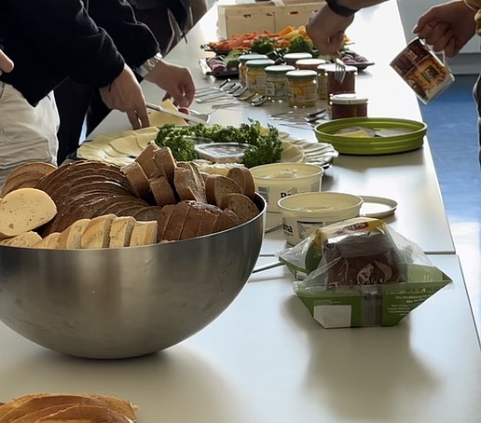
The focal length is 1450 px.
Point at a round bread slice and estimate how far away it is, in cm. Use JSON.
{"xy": [240, 206], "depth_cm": 201.5}
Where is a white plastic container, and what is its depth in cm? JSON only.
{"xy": [315, 212], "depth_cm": 234.9}
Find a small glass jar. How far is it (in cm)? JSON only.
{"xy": [348, 106], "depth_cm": 326.1}
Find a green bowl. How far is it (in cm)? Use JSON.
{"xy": [376, 142], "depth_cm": 296.1}
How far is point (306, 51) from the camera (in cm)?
408.6
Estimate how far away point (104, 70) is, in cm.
320.6
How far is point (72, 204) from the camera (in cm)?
197.7
